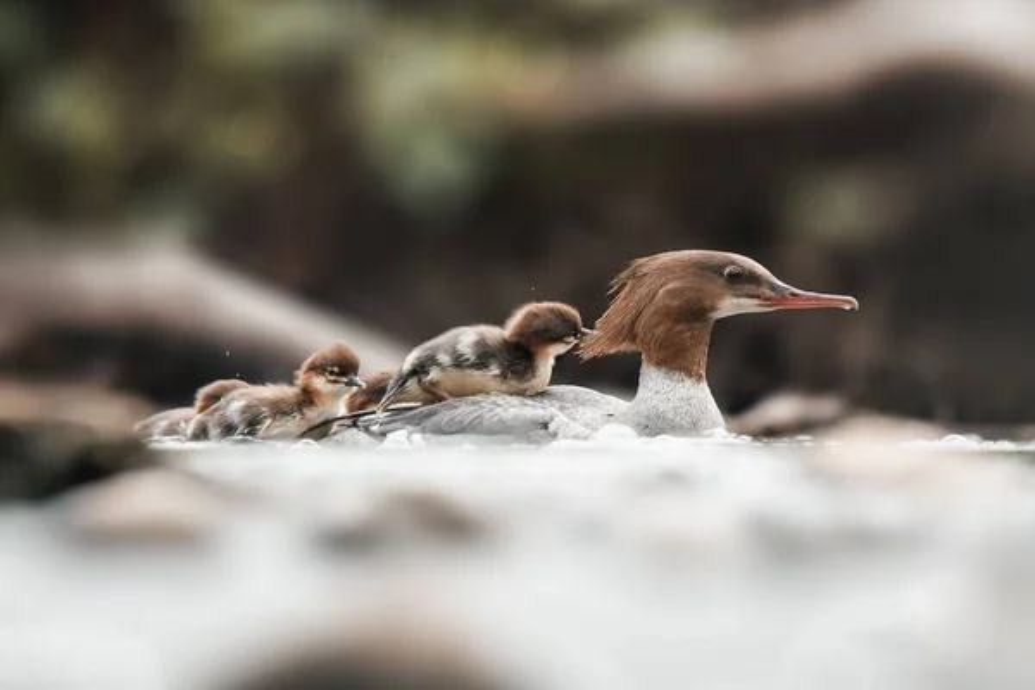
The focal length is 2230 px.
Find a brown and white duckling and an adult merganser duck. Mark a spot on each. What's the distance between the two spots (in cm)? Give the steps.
Brown and white duckling: pixel (489, 357), depth ≈ 204.6 cm
Adult merganser duck: pixel (644, 326), depth ≈ 207.5 cm
Offset in the image plane ≈ 14.7 cm
Depth offset = 207.5 - 204.6 = 2.9 cm
Straight-line distance = √(offset in the image plane² + depth offset²) = √(14.7² + 2.9²) = 15.0 cm
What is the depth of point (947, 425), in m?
2.194
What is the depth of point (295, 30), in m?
2.190
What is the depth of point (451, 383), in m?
2.046
